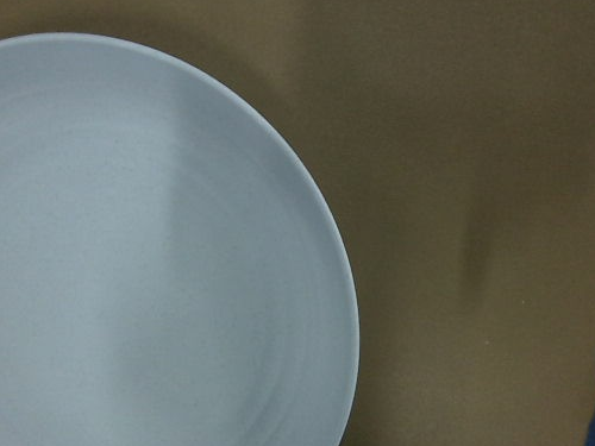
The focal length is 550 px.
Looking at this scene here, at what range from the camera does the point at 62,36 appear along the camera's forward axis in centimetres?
20.1

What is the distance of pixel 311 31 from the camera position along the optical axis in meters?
0.219

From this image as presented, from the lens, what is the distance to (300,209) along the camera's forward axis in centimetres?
20.7

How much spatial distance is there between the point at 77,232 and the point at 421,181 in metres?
0.146

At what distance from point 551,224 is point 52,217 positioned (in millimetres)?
205

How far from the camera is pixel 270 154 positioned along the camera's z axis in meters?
0.204

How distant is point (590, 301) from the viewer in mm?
220

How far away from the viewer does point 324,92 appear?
221mm

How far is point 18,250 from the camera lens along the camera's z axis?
0.238m

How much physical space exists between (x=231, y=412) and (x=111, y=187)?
0.358 ft

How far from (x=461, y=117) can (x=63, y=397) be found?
8.22 inches

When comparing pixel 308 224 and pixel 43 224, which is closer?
pixel 308 224

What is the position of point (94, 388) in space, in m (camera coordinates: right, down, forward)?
(-0.090, 0.074, 0.241)

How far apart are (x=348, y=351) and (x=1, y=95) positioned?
171 mm

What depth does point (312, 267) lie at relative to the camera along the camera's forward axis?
0.699 feet

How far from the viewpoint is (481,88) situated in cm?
21.4

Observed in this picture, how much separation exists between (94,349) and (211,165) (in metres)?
0.098

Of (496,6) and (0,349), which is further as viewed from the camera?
(0,349)

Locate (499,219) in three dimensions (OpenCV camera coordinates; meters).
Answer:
(0.080, -0.001, 0.220)

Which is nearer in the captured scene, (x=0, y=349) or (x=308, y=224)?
(x=308, y=224)

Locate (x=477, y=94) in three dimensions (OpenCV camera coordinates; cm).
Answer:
(6.9, -4.9, 21.5)
